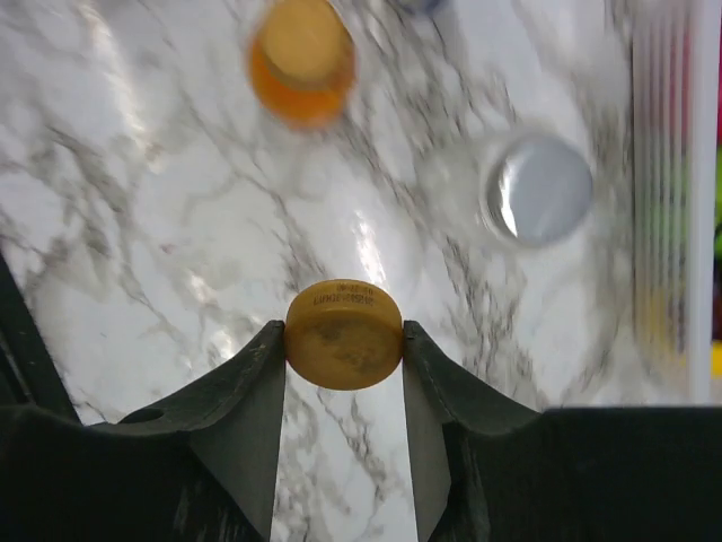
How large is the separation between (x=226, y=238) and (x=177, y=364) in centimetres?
10.6

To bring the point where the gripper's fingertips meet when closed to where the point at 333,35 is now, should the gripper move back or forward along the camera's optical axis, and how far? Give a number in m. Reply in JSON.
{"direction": "forward", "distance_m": 0.054}

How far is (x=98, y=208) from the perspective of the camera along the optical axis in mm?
315

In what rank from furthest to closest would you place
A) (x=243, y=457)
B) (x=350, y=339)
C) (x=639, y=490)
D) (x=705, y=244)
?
1. (x=705, y=244)
2. (x=350, y=339)
3. (x=243, y=457)
4. (x=639, y=490)

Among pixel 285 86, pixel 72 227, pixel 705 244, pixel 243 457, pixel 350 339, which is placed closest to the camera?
pixel 243 457

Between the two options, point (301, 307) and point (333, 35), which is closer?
point (301, 307)

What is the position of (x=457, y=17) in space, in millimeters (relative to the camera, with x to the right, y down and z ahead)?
(69, -188, 322)

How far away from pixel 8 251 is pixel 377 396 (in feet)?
0.970

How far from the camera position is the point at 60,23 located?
0.954ft

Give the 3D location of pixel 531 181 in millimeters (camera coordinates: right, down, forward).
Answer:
(83, -45, 217)

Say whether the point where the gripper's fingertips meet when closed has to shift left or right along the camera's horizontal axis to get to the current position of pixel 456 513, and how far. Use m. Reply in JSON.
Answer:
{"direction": "right", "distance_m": 0.019}

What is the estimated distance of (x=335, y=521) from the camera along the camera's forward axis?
38.6cm

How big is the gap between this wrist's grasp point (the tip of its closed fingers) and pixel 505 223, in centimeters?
11.4

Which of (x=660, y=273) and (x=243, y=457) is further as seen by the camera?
(x=660, y=273)

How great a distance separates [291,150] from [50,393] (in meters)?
0.262

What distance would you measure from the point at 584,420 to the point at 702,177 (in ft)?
0.967

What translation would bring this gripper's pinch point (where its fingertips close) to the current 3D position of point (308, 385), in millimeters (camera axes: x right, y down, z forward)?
(-39, 71, 211)

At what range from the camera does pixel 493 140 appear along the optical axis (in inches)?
13.49

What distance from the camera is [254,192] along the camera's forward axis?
32.7 cm

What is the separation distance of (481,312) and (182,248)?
241 millimetres

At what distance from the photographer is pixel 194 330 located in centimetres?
33.9

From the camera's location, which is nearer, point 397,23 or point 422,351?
point 422,351

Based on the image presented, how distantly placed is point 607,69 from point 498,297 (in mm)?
198

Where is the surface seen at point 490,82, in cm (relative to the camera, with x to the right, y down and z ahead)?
(9.6, -14.4, 33.4)

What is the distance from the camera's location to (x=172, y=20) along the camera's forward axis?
0.299 meters

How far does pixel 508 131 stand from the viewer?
1.125 ft

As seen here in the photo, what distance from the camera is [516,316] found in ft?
1.221
